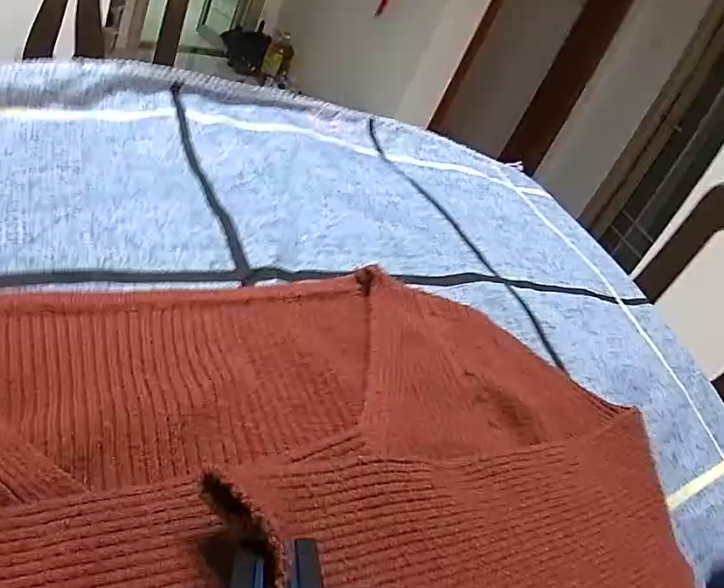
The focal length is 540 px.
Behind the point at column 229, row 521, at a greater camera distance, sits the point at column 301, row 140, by 230 mm.
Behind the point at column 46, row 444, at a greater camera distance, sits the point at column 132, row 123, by 167 mm.
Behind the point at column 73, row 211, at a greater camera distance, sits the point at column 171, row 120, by 99 mm.
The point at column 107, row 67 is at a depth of 299 mm.
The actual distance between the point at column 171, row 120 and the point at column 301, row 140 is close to 88 mm.
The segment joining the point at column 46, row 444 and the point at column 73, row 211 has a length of 121 mm.
